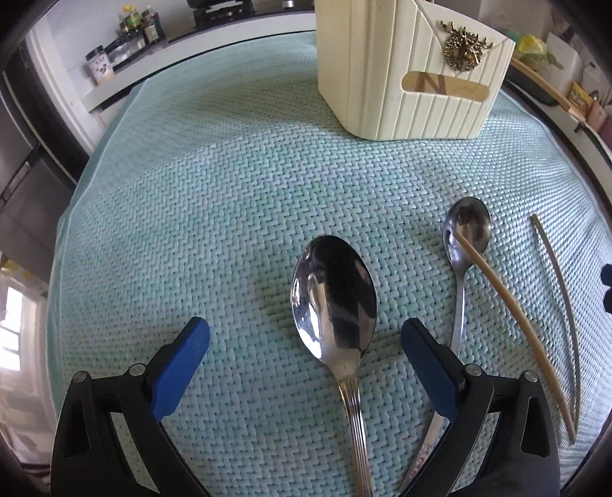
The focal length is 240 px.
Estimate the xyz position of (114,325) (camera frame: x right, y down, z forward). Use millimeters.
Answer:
(-130, 50, 118)

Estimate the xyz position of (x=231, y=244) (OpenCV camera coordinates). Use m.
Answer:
(-0.044, -0.005, 0.139)

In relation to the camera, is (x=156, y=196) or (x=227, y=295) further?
(x=156, y=196)

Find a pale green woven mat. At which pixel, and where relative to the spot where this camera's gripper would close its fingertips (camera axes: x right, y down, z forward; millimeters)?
[214,199], offset (-63, -73, 25)

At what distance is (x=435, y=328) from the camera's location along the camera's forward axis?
10.9cm

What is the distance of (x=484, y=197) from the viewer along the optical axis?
143 mm

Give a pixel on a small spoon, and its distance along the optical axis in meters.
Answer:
(467,233), 0.116 meters

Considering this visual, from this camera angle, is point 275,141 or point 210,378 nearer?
point 210,378

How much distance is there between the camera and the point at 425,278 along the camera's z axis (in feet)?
0.403

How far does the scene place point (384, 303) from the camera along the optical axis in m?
0.118

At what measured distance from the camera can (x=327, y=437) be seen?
90 millimetres

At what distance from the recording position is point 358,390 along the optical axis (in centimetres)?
10.0

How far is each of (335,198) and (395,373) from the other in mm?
110

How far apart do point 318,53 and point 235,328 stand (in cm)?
24.9

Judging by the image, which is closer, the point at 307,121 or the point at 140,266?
the point at 140,266

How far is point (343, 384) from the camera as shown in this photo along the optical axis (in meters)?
0.101

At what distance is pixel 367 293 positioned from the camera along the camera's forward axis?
10.4 cm

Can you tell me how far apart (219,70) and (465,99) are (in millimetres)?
358

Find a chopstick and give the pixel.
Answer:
(509, 306)

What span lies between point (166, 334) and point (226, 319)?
4.1 cm

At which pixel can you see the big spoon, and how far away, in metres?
(333, 302), 0.103 metres
